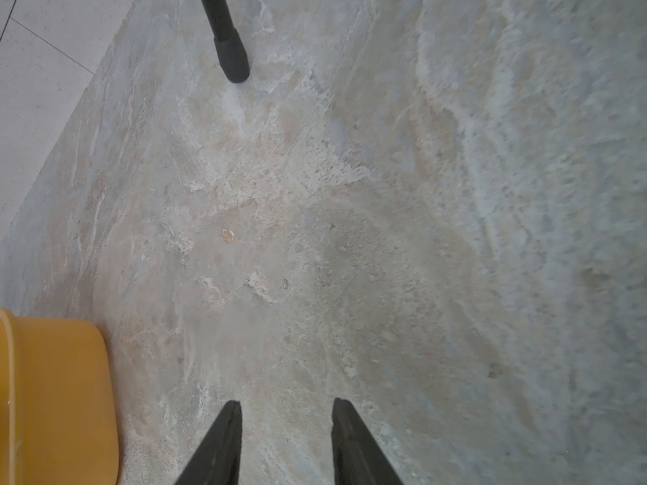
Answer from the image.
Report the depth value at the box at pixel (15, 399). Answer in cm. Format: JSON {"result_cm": 13.4}
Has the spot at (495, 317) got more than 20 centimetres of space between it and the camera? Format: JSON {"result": false}
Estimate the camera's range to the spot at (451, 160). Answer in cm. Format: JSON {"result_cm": 12.8}
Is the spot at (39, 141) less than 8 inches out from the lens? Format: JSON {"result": false}
